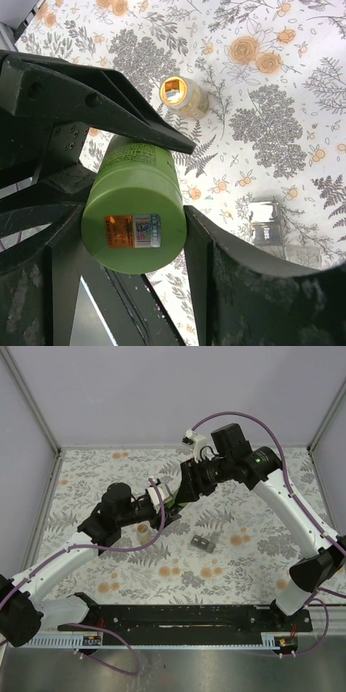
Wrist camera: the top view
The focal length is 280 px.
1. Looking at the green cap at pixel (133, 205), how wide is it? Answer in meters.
0.048
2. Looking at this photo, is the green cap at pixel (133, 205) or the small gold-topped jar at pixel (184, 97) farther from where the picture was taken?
small gold-topped jar
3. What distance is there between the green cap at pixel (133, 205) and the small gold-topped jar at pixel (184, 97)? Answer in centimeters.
25.9
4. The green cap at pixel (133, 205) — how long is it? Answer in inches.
2.9
